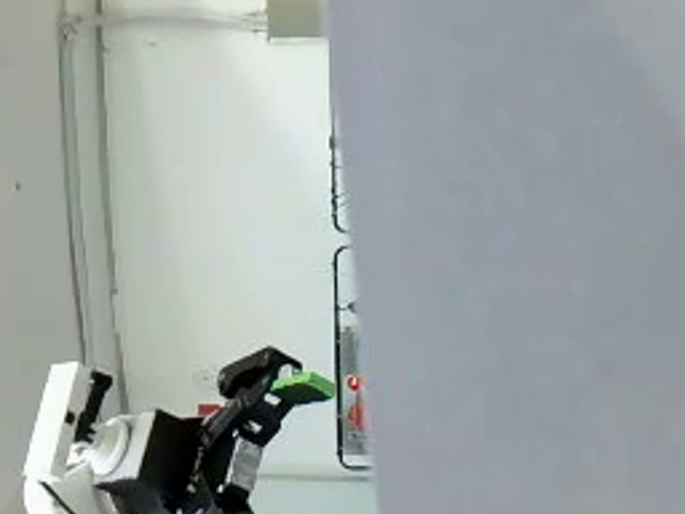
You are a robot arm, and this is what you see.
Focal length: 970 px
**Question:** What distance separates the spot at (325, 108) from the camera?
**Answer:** 4.34 metres.

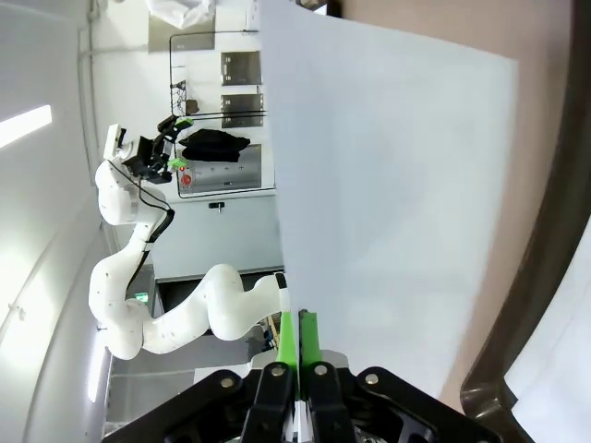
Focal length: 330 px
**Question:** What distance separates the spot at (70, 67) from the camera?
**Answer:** 2.85 metres.

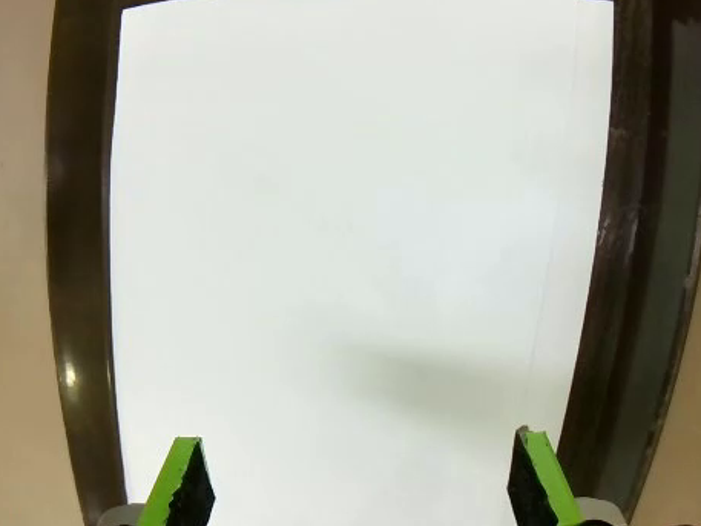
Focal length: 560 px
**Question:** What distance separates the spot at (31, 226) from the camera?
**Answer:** 0.32 metres.

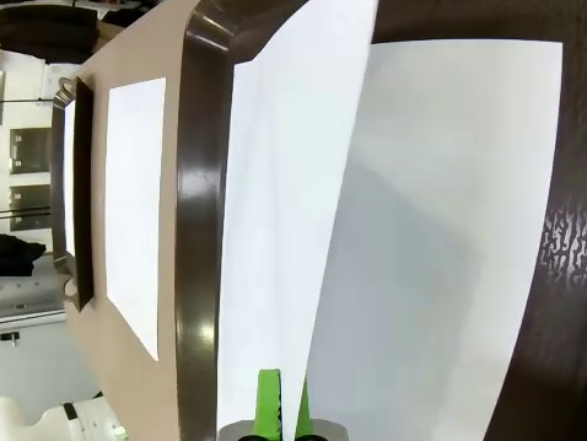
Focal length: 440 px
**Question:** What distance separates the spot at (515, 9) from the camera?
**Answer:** 0.13 metres.

